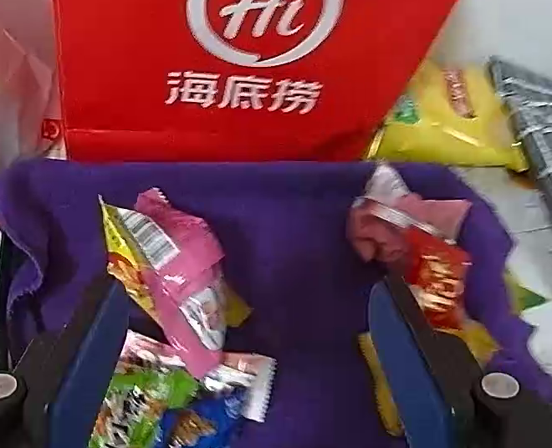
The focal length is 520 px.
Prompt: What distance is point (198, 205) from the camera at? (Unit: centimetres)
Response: Close to 34.8 centimetres.

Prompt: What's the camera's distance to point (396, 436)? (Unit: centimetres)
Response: Its depth is about 29.8 centimetres.

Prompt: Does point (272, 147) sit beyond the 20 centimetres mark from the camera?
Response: yes

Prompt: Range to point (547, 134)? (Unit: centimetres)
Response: Point (547, 134) sits about 43.0 centimetres away.

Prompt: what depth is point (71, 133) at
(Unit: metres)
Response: It's about 0.307 metres away.

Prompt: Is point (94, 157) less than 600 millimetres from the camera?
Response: yes

